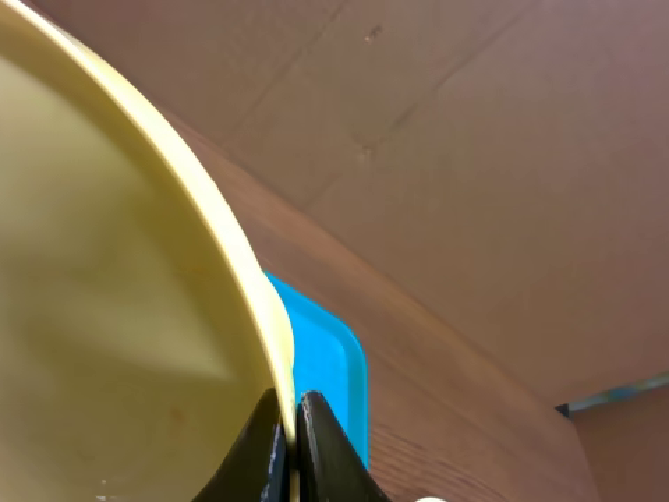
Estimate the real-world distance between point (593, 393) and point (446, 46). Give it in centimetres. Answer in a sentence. The segment joining point (593, 393) and point (446, 46) has a length of 71.8 centimetres.
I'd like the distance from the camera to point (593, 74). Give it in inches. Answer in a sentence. Along the camera's viewing axis, point (593, 74) is 20.9 inches out.
